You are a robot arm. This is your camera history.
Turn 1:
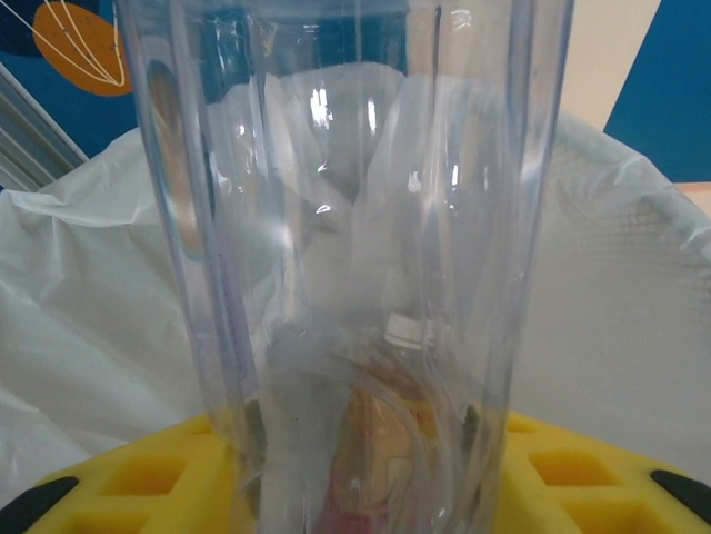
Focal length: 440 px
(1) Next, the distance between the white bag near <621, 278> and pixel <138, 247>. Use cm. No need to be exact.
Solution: 19
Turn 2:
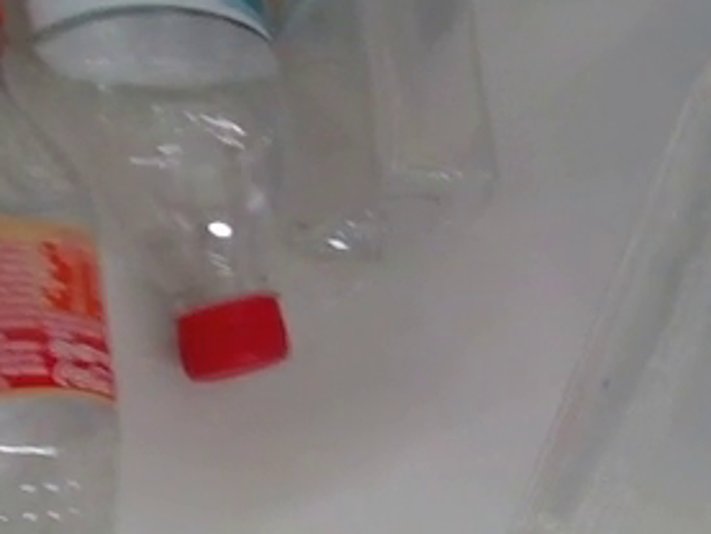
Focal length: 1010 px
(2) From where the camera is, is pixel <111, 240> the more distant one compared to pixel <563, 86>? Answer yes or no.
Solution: no
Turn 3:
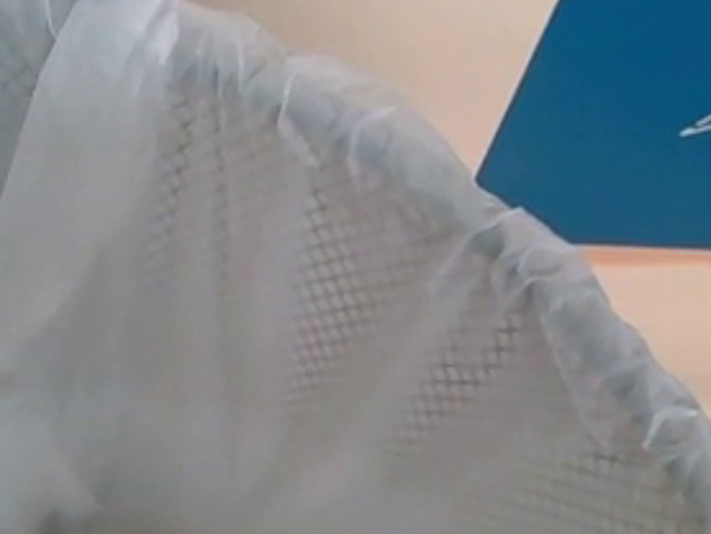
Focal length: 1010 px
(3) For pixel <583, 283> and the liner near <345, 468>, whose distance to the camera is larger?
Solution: liner near <345, 468>
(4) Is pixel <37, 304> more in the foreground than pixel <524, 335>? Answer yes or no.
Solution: no
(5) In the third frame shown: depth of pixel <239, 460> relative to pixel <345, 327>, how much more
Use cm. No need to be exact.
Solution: 3
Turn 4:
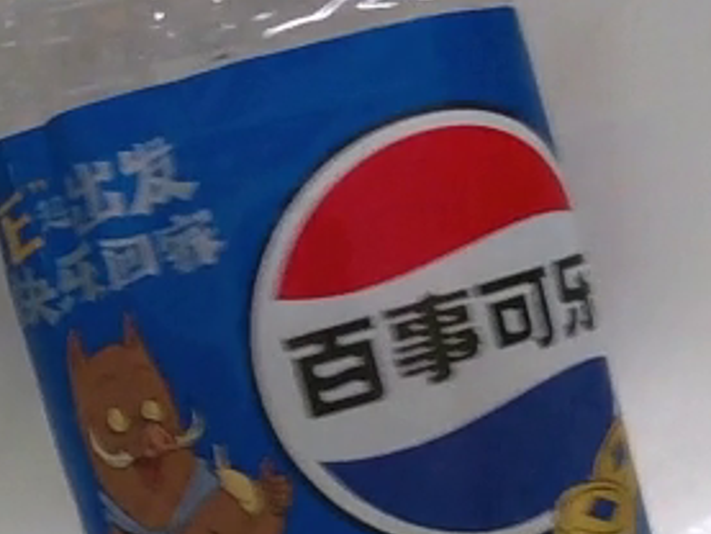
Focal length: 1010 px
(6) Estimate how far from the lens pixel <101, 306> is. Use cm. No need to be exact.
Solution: 12
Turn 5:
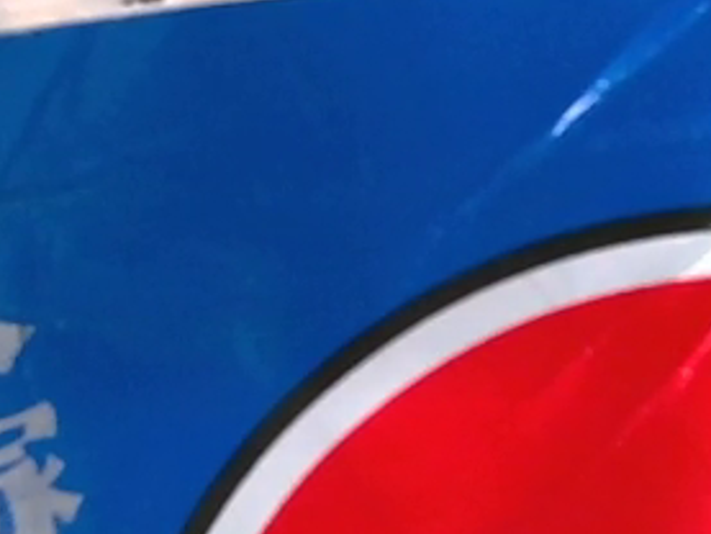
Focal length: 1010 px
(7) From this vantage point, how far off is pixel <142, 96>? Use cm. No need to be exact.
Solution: 4
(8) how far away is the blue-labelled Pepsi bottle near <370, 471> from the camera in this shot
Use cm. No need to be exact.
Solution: 5
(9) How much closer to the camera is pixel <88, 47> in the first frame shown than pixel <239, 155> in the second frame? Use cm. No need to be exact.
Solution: 8
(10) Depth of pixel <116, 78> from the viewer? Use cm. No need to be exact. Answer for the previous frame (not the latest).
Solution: 16
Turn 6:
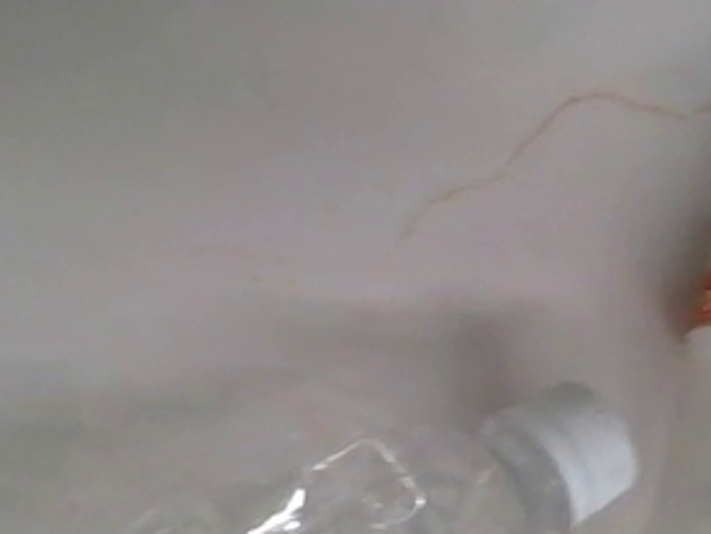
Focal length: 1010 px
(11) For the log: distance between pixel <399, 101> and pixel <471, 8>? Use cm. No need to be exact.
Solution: 4
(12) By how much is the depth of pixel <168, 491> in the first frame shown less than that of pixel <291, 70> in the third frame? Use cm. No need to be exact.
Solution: 10
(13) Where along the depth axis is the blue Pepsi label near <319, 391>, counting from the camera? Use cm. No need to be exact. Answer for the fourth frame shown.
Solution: 12
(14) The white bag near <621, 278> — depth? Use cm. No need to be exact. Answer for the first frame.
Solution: 15
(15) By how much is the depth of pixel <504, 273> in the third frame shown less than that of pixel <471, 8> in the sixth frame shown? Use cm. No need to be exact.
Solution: 12
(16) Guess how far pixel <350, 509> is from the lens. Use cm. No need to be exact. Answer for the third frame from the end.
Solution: 12
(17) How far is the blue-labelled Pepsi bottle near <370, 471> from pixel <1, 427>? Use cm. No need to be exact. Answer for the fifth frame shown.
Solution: 2
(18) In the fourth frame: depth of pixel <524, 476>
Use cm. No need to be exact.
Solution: 12
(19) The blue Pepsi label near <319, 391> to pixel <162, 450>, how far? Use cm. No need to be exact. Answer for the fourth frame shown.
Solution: 2
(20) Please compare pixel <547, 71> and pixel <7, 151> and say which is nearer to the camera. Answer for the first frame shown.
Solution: pixel <547, 71>
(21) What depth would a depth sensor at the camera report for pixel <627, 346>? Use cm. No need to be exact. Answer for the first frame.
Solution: 15
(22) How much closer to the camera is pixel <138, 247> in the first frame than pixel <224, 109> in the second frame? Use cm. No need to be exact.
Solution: 14
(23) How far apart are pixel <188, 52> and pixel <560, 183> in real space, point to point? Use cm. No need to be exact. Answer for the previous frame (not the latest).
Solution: 2
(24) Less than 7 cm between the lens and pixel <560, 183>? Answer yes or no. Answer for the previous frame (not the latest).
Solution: yes
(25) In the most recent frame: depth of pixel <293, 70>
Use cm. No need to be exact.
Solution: 26
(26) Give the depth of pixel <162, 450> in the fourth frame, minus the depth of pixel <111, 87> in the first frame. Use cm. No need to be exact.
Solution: -16
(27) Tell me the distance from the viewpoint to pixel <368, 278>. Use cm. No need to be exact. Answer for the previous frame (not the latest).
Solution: 4
